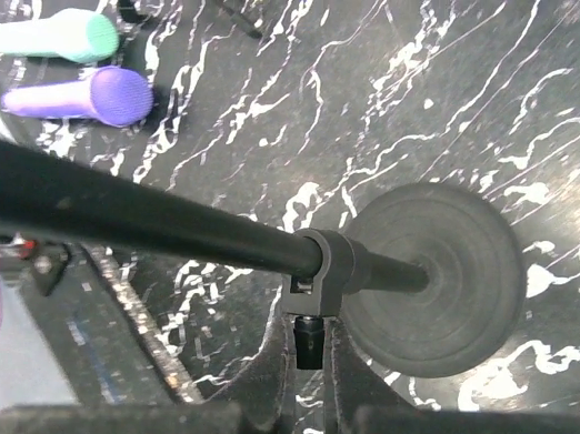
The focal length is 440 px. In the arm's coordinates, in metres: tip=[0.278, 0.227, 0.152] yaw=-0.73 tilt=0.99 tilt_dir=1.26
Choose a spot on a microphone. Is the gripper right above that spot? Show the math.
Microphone: at (115, 97)
Spot straight below the gripper: (428, 305)
Offset right in the picture ≈ -0.252 m
Offset up in the picture ≈ 0.166 m
Picture right, in the arm's axes = (cos(yaw), sin(yaw)) = (cos(-0.73), sin(-0.73)) = (0.745, -0.667)
Picture up, in the arm's axes = (-sin(yaw), cos(yaw)) = (0.667, 0.745)
Move = offset right × picture right + offset up × picture up = -0.252 × (0.745, -0.667) + 0.166 × (0.667, 0.745) = (-0.077, 0.292) m
Target = tip + move = (0.278, 0.227) + (-0.077, 0.292) = (0.201, 0.519) m
Distance to move = √((-0.077)² + 0.292²) = 0.302 m
Lined up (within 0.02 m)? 0.302 ≥ 0.02, so no
